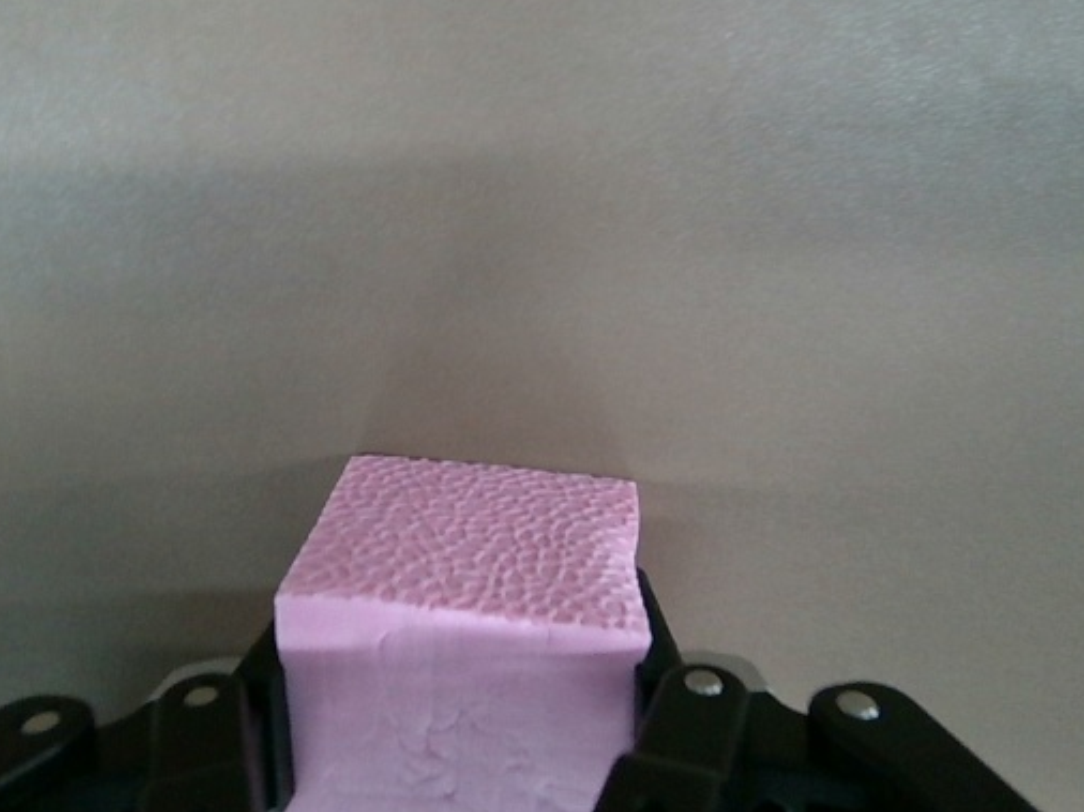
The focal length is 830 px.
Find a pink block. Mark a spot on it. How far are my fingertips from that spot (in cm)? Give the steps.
Where the fingertips would meet: pixel (473, 607), depth ~ 16.4 cm
Pink block: pixel (463, 635), depth ~ 12.2 cm
Ahead = object depth - fingertip depth = 12.2 - 16.4 = -4.2 cm
Right of the fingertips ~ 0.1 cm
Down from the fingertips ~ -1.1 cm
Straight-line distance = sqrt(ahead**2 + right**2 + down**2) = sqrt((-4.2)**2 + 0.1**2 + (-1.1)**2) = 4.3 cm
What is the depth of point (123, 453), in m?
0.179
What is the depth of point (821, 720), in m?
0.107
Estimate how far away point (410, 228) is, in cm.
16.8
